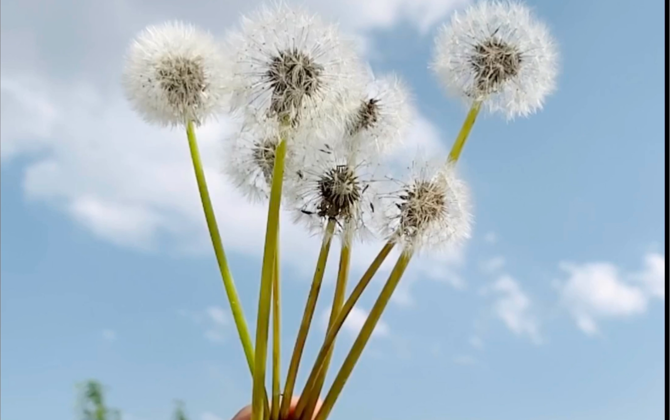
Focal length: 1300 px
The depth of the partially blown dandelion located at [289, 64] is 19 inches.
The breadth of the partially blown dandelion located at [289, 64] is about 2 inches.
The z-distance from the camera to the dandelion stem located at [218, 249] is 20 inches.
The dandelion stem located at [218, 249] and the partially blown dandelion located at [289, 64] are 3 inches apart.
